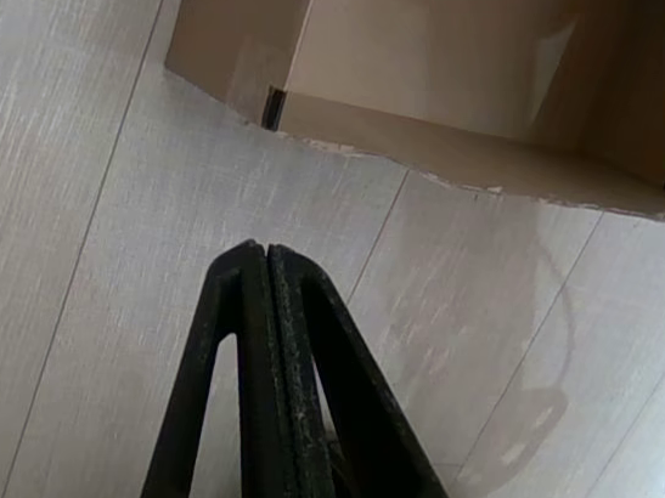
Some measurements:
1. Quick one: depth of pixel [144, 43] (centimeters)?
Its depth is about 37.8 cm.
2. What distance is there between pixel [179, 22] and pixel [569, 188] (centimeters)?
Straight line: 22.2 cm.
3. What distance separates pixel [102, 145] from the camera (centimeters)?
38.8 cm or so.
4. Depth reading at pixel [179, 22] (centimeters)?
The depth is 37.9 cm.
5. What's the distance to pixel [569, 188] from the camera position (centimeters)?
It's roughly 44.6 cm from the lens.
